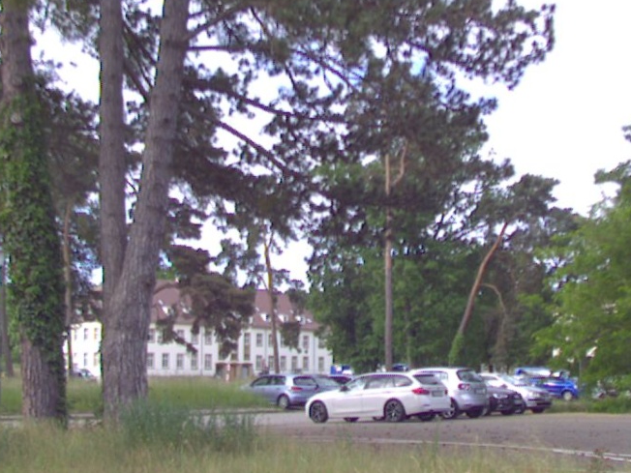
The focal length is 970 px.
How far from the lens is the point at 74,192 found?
75.5 ft

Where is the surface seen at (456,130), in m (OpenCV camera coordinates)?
(2.46, -1.78, 17.08)

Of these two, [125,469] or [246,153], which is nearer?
[125,469]

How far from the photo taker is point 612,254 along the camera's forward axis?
105 ft

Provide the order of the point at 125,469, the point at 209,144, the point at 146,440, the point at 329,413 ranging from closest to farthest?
the point at 125,469
the point at 146,440
the point at 209,144
the point at 329,413

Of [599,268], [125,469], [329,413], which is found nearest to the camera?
[125,469]

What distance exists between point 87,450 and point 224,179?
9.48m

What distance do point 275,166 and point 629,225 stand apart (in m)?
16.1

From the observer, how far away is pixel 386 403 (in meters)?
27.0

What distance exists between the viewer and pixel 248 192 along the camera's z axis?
831 inches

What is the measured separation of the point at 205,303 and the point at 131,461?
30849 mm

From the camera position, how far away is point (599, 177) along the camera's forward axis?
33.1 m

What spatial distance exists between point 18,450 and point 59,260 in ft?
13.4

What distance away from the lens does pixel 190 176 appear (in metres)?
21.7

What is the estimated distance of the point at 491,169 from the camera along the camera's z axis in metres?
16.2

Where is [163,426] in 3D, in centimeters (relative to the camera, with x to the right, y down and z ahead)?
(-201, 244, 1257)

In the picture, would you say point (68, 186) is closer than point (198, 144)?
No

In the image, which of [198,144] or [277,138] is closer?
[198,144]

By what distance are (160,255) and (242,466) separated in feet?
20.3

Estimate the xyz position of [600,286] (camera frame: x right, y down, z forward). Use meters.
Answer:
(9.28, 1.62, 31.49)

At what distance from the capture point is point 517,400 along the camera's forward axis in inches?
1227

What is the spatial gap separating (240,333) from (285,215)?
840 inches

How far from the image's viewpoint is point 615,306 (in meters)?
33.6
